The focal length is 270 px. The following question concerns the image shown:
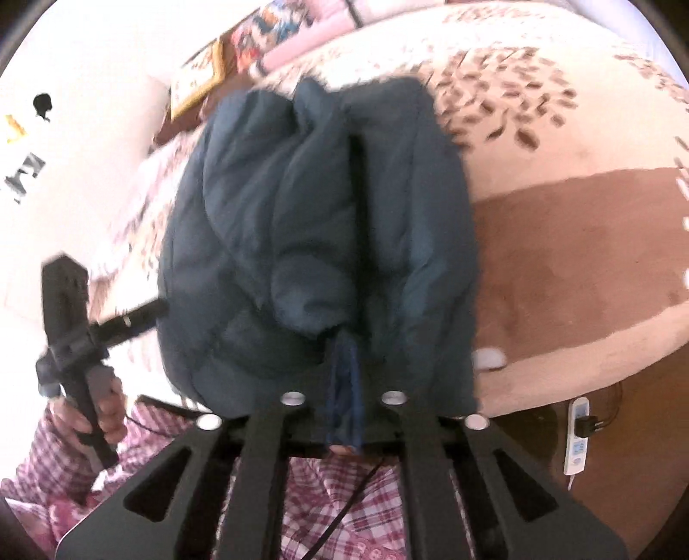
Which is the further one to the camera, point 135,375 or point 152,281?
point 152,281

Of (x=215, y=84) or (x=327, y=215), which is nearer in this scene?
(x=327, y=215)

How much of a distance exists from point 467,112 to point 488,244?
172 millimetres

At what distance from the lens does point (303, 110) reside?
5.92 inches

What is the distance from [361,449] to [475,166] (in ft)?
0.753

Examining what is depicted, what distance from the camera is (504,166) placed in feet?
0.600

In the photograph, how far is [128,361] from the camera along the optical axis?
0.401 m

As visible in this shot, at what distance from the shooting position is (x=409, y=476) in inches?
1.90

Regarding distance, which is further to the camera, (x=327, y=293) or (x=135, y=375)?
(x=135, y=375)

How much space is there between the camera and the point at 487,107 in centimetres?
21.4

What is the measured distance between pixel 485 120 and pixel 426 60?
0.215 metres

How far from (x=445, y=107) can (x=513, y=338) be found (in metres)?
0.259

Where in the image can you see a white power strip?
(572,440)

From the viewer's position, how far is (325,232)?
134 millimetres

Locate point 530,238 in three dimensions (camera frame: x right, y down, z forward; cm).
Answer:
(13.6, -3.2, 15.6)

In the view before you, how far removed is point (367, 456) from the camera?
0.211 ft

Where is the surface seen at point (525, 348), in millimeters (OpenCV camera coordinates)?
(118, 42, 139)

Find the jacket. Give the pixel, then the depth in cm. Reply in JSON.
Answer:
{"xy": [310, 241], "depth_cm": 13.5}

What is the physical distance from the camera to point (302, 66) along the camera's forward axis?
22.45 inches
